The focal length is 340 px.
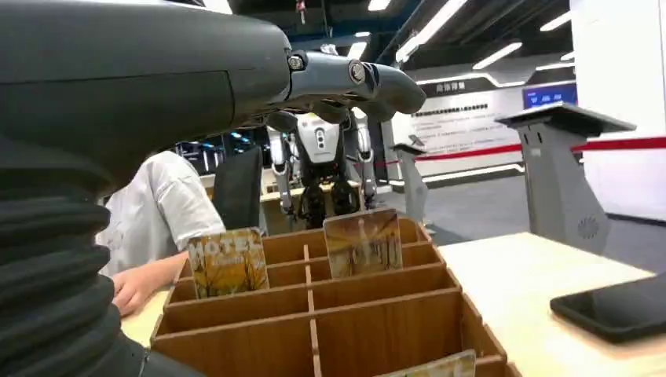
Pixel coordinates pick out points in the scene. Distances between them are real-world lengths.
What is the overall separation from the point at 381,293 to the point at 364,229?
0.04 m

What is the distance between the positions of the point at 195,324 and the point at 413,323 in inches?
5.30

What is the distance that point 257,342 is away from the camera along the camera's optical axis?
0.628ft

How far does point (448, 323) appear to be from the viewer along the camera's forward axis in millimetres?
201

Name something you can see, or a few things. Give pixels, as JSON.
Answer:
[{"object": "yellow hotel card", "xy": [228, 261]}]

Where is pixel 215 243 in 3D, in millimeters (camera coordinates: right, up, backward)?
(-82, -36, -224)

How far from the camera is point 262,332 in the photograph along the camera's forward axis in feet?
0.63

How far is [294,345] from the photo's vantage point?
0.636ft

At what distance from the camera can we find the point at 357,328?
0.20 metres

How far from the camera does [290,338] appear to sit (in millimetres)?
193

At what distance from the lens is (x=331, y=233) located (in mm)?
217

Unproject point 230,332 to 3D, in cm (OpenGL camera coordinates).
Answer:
(-6.1, -8.0, -18.9)

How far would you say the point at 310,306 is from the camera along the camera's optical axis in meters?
0.20
